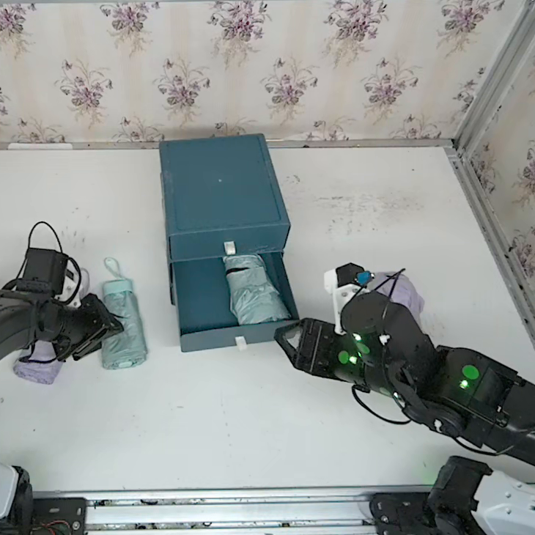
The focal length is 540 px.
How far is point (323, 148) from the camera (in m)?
1.257
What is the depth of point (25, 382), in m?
0.871
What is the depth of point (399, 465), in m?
0.818
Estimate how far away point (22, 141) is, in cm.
125.6
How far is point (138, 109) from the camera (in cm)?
120.0
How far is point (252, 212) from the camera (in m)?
0.826
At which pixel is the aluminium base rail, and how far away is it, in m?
(305, 532), 0.747 m
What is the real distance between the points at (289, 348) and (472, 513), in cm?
27.5
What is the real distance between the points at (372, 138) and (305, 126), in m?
0.169
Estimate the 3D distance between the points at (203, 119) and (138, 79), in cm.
17.6
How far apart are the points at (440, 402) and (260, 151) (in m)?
0.490
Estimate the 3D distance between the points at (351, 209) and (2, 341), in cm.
76.7
